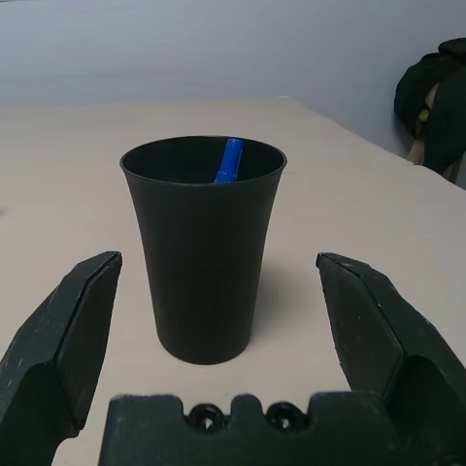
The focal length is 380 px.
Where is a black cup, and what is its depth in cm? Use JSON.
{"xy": [203, 252], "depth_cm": 17.5}
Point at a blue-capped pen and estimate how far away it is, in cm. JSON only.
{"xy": [231, 160], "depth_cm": 21.1}
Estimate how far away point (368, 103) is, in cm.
128.7
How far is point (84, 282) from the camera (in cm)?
9.9
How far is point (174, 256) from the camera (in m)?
0.181
